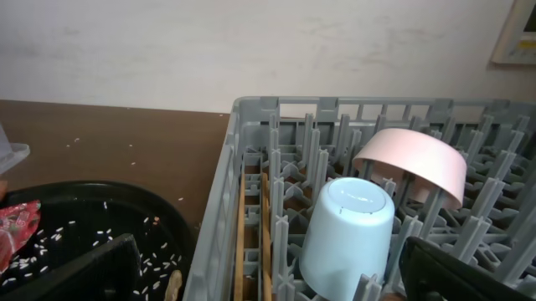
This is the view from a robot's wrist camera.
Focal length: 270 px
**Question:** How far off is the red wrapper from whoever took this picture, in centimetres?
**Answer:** 32.8

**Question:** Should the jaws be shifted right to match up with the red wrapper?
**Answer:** No

